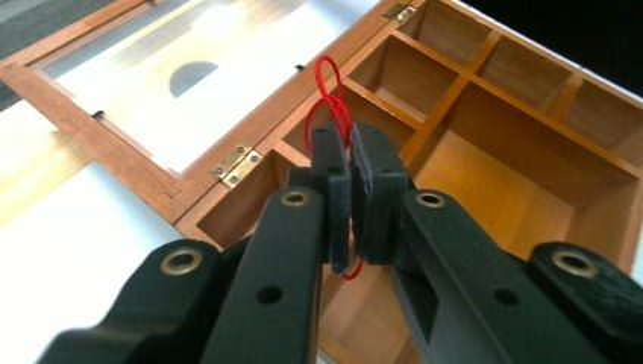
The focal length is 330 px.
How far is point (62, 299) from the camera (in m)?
0.18
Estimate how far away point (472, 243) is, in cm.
6.5
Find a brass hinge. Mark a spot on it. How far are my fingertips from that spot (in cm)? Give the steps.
Where the fingertips would meet: pixel (336, 167), depth ≈ 10.8 cm
Brass hinge: pixel (240, 163), depth ≈ 17.2 cm
Forward = object depth - fingertip depth = 17.2 - 10.8 = 6.4 cm
Right of the fingertips ≈ -4.7 cm
Down from the fingertips ≈ -0.5 cm
Total distance = √(forward² + right² + down²) = √(6.4² + (-4.7)² + (-0.5)²) = 8.0 cm
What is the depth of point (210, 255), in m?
0.07
